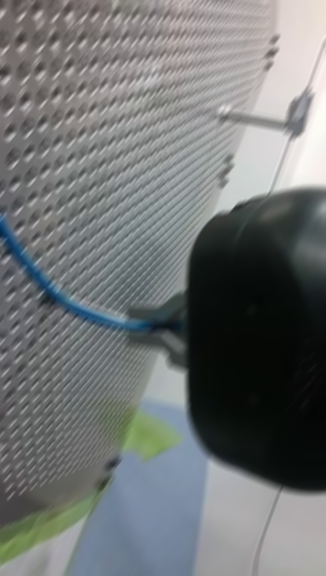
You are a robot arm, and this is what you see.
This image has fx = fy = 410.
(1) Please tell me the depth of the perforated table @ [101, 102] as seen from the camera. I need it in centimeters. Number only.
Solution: 30.4
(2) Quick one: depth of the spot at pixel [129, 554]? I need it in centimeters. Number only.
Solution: 85.9
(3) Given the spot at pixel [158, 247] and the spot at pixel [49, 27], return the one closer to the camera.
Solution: spot at pixel [49, 27]
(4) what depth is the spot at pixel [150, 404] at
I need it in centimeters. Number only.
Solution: 98.3
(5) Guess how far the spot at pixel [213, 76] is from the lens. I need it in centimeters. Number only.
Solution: 50.3
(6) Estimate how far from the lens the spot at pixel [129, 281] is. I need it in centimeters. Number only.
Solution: 46.1
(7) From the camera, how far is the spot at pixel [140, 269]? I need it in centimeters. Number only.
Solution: 47.9
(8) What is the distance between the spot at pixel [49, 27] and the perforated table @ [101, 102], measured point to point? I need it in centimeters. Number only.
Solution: 8.0
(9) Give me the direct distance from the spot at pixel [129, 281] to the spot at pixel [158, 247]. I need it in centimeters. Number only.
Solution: 7.8
